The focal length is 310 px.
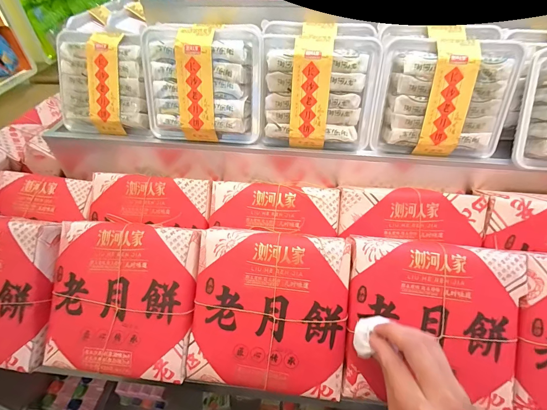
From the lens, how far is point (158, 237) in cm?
39.5

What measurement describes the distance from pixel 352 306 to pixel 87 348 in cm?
33.2

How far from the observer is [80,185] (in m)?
0.49

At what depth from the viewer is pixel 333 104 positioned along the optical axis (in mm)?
424

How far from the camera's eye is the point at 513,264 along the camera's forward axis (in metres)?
0.36

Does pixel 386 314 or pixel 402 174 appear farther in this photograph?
pixel 402 174

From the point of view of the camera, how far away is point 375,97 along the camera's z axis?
43.3 centimetres

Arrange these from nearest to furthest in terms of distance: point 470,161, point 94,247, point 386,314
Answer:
point 386,314 → point 94,247 → point 470,161

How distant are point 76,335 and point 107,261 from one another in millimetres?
100

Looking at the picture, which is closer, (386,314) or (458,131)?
(386,314)

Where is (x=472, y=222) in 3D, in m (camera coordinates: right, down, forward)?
(0.266, 0.024, 0.418)

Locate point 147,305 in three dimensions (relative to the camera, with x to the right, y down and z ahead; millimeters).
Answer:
(-156, 124, 382)

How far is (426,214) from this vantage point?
1.378ft

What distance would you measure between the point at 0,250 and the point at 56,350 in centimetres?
14.6

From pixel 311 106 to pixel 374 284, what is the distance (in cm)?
24.5

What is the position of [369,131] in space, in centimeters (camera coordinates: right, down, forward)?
(13.9, -10.6, 45.1)

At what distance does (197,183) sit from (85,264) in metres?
0.18

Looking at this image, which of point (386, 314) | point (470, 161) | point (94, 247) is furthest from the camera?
point (470, 161)

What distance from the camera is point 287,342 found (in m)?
0.37

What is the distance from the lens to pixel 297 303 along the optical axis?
1.212ft

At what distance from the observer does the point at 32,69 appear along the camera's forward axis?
5.961 feet

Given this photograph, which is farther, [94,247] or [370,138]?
[370,138]

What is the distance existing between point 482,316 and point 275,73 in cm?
38.7
